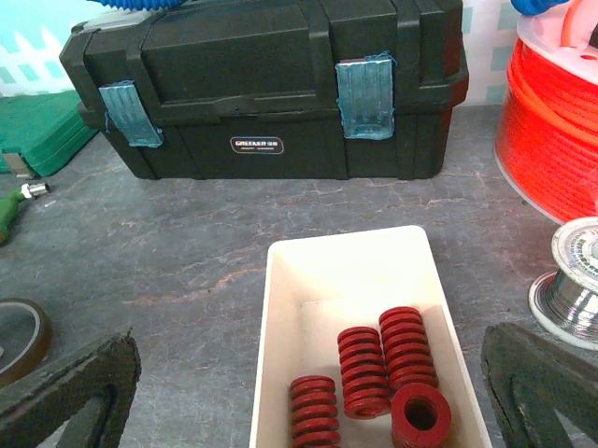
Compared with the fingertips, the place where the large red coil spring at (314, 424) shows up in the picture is lower.
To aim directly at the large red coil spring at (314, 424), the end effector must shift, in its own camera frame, down.
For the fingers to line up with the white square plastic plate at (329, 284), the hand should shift 22 millimetres right.
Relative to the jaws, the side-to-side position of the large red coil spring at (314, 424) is 8 millimetres right.
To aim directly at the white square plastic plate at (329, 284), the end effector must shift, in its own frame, down.
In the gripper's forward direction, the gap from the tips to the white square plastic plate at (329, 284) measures 163 millimetres.
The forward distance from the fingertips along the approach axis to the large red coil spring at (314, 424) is 62 millimetres.
